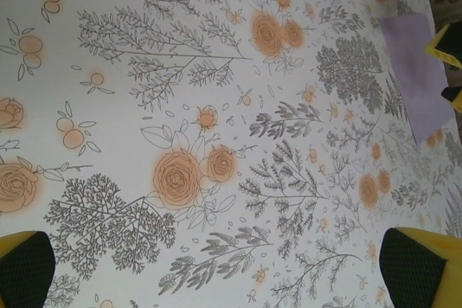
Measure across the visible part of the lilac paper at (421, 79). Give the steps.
Physical size ≈ 19.4 cm
Endpoints: (402, 16), (436, 128)
Apparent size = √((436 - 402)² + (128 - 16)²) = 117 px
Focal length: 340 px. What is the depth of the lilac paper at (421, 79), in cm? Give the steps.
Depth = focal length × physical size / apparent size = 340 × 19.4 / 117 = 56.4 cm
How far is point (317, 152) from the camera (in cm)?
34.9
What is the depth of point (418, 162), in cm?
48.8
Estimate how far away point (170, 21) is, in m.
0.27
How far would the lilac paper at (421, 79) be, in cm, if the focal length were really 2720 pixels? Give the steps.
Depth = focal length × physical size / apparent size = 2720 × 19.4 / 117 = 451.0 cm
